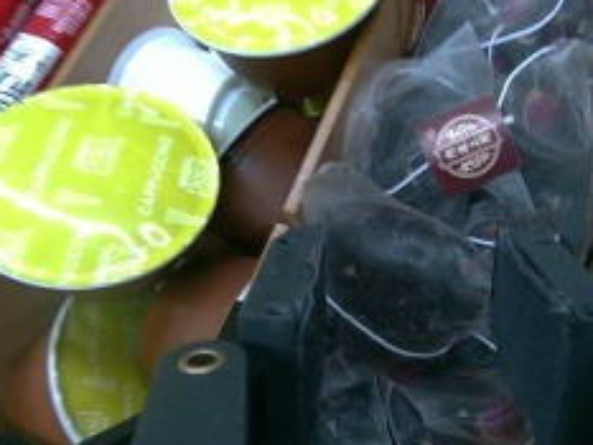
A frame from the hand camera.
Q: Roughly how far is the small maroon square tag at pixel <469, 146> from pixel <319, 24> in the actual scene? Roughly is fine. Answer in a sentence.
A: The real-world distance between the small maroon square tag at pixel <469, 146> and pixel <319, 24> is approximately 4 cm.
Q: From the camera, how far is the small maroon square tag at pixel <469, 146>? Roughly is fine. Answer in a sentence.
A: The small maroon square tag at pixel <469, 146> has a depth from the camera of 13 cm.
Q: Can you measure pixel <113, 123> to pixel <6, 321>? Roughly is fine. Answer in a sentence.
A: The vector from pixel <113, 123> to pixel <6, 321> has a length of 6 cm.
Q: depth from camera for pixel <6, 321>
Roughly is fine. Answer in a sentence.
A: Relative to the camera, pixel <6, 321> sits at a depth of 15 cm.
Q: In this image, is pixel <113, 123> over 6 cm away from the camera?
A: yes
Q: how much further back is pixel <123, 230> compared to pixel <553, 306>
Roughly is fine. Answer in a sentence.
A: With pixel <553, 306> set to zero depth, pixel <123, 230> sits at 5 cm.
